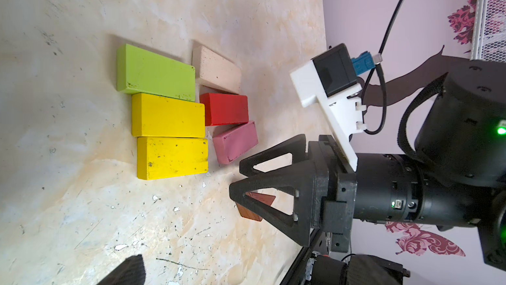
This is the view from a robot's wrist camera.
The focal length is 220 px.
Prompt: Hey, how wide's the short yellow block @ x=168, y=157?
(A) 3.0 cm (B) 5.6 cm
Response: (A) 3.0 cm

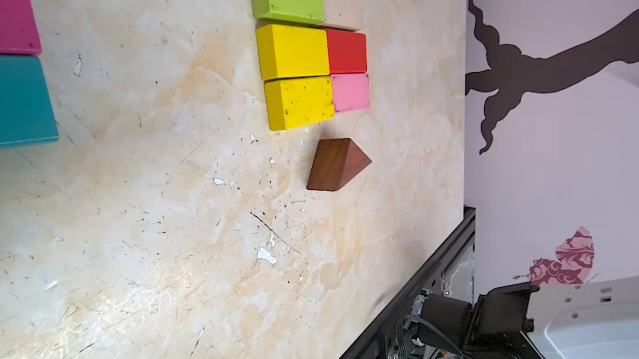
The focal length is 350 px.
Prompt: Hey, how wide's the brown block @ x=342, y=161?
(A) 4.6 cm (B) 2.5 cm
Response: (A) 4.6 cm

